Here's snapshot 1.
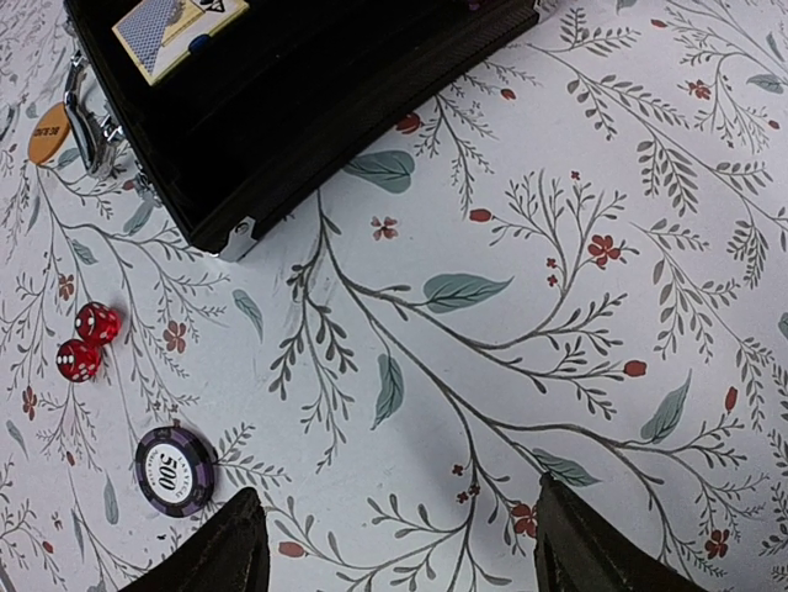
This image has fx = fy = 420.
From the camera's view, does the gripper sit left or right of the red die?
right
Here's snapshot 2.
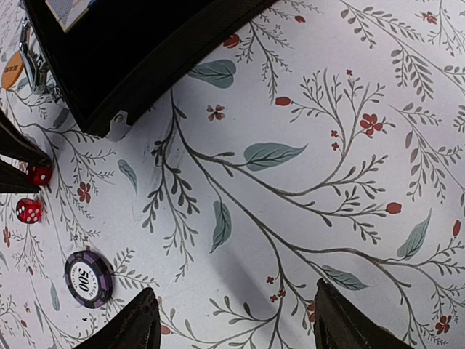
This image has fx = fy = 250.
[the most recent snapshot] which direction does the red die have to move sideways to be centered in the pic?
right
